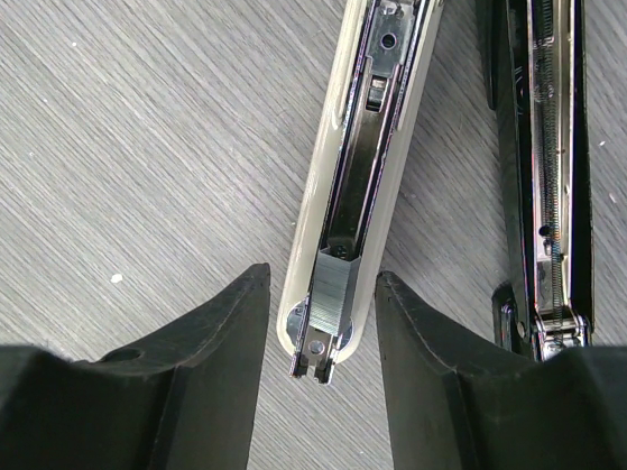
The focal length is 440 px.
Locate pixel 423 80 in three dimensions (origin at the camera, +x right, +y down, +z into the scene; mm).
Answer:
(36, -51, 141)

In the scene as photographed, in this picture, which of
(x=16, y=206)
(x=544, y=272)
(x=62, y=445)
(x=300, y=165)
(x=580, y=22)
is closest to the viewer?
(x=62, y=445)

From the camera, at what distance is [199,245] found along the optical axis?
187 mm

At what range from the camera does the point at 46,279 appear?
0.20 m

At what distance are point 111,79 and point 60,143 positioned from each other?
0.117ft

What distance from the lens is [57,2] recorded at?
16.2 cm

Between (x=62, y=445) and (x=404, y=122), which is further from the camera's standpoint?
(x=404, y=122)

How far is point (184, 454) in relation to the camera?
0.07 metres

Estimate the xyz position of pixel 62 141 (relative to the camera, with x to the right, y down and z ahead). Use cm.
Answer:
(-10.2, -3.8, 17.9)

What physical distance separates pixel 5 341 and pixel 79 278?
0.186ft

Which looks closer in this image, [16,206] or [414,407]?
[414,407]

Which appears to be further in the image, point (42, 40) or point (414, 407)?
point (42, 40)

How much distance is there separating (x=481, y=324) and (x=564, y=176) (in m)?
0.07

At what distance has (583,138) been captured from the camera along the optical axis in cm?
13.1

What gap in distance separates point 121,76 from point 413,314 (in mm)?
141

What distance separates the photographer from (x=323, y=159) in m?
0.16

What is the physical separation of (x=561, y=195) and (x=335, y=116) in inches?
3.06

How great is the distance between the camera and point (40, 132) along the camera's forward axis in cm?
17.9

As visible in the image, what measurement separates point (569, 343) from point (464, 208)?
0.06m

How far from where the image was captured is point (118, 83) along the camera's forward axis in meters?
0.17

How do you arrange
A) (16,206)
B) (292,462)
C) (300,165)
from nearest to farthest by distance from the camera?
(300,165) → (16,206) → (292,462)

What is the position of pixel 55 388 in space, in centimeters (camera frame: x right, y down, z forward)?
(-2.3, 1.4, 4.0)

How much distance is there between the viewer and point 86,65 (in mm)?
168
